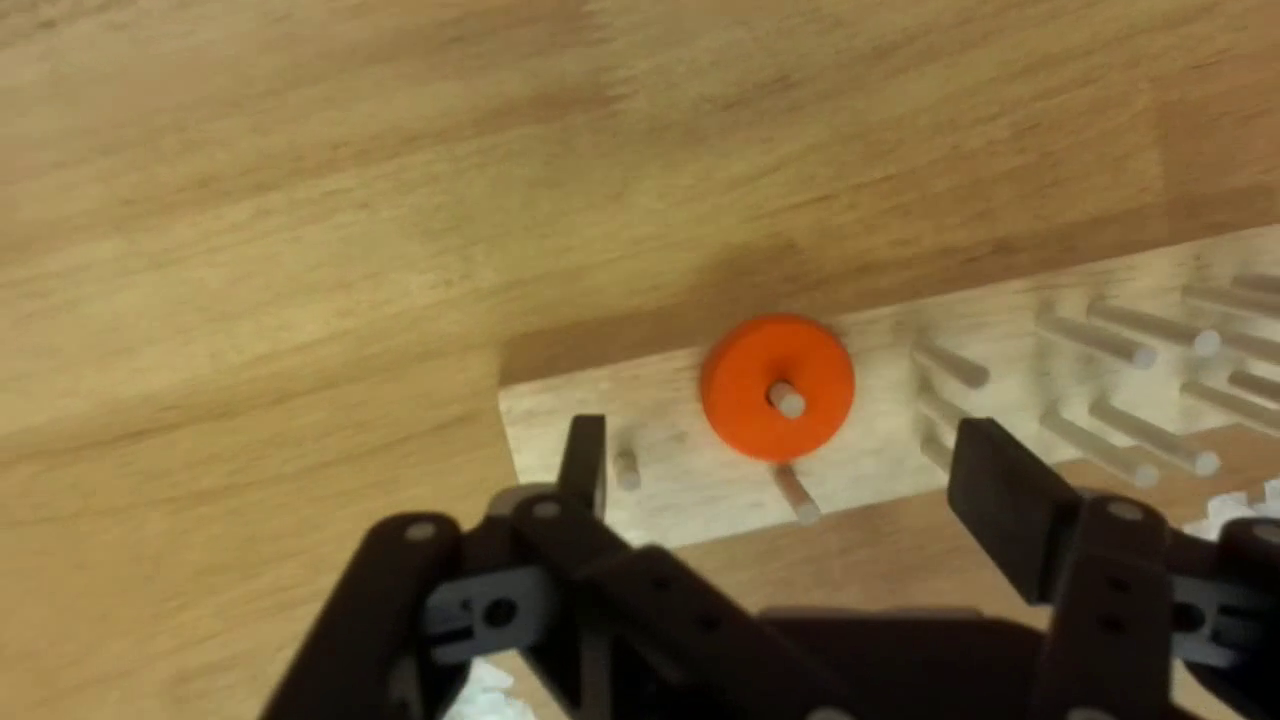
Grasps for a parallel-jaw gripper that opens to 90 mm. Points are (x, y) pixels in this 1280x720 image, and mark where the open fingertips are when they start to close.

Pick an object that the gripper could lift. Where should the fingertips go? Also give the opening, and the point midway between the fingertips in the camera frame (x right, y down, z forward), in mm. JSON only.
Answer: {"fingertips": [[1005, 456], [1197, 408]], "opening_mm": 51, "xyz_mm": [120, 18, 191]}

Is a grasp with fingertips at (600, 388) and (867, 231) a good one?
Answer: No

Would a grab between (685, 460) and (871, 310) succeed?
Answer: Yes

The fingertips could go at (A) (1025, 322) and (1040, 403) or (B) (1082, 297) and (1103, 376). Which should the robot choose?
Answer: B

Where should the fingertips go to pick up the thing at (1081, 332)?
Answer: [[1088, 278], [1113, 387]]

